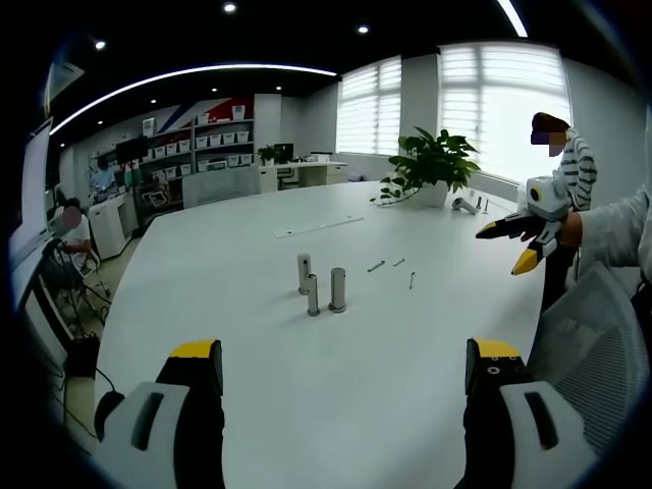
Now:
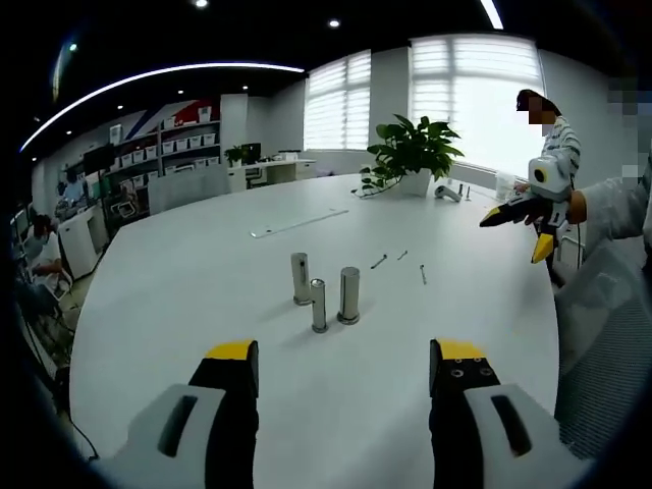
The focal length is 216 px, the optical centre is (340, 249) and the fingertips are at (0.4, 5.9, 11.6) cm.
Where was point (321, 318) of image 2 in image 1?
[314, 305]
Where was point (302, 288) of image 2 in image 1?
[304, 281]
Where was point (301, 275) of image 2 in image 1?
[304, 271]
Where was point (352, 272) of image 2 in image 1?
[341, 272]
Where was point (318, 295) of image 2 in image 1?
[311, 286]
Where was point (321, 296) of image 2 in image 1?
[313, 288]
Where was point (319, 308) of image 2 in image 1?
[312, 297]
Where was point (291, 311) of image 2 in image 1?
[295, 298]
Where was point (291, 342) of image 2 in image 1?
[288, 323]
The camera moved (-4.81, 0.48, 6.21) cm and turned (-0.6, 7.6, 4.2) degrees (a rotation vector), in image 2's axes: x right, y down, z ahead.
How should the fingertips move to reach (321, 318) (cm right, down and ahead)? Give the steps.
Match in image 1: (314, 305)
Lens distortion: small
Without the rotation = (314, 305) rotated by (0.6, -7.6, -4.2) degrees = (289, 307)
Disparity in x = 289 - 321 = -32 px
Pixels from centre = 289 - 340 = -51 px
Depth = (focal length × move right - pixels from centre × move ahead) / disparity = (216 × (-4.81) - (-51) × 6.21) / (-32) = (-1038.96 - (-316.71)) / (-32) = -722.25 / (-32) = 22.6 cm
Right of the camera ≈ -2.1 cm
Down from the camera ≈ 7.6 cm
Offset = (right, down, depth) - fingertips = (-2.1, 7.6, 22.6) - (0.4, 5.9, 11.6) = (-2.5, 1.7, 11.0) cm
If I closed now, would that point be between the fingertips? no
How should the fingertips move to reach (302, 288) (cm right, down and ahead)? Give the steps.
Match in image 1: (304, 281)
Lens distortion: small
Without the rotation = (304, 281) rotated by (0.6, -7.6, -4.2) degrees = (276, 283)
Disparity in x = 276 - 302 = -26 px
Pixels from centre = 276 - 340 = -64 px
Depth = (focal length × move right - pixels from centre × move ahead) / disparity = (216 × (-4.81) - (-64) × 6.21) / (-26) = (-1038.96 - (-397.44)) / (-26) = -641.52 / (-26) = 24.7 cm
Right of the camera ≈ -4.5 cm
Down from the camera ≈ 4.7 cm
Offset = (right, down, depth) - fingertips = (-4.5, 4.7, 24.7) - (0.4, 5.9, 11.6) = (-4.9, -1.2, 13.1) cm
If I closed now, would that point be between the fingertips? no
